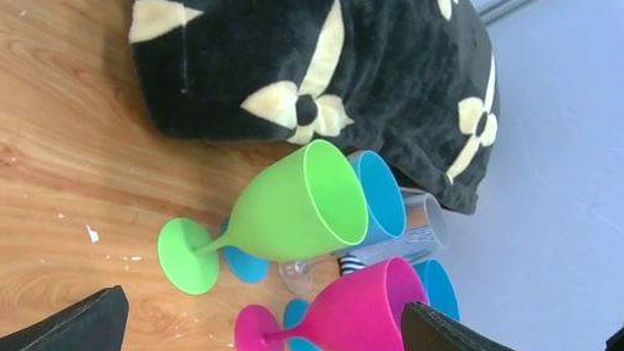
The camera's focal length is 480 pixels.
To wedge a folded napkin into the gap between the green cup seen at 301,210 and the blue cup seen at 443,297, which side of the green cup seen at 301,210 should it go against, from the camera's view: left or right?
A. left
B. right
B
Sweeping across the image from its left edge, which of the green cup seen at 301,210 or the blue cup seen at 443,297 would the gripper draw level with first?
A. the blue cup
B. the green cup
B
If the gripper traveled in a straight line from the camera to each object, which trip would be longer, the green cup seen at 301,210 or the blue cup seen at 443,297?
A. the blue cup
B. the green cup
A
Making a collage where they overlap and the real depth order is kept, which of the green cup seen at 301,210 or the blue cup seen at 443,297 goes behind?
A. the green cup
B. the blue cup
B
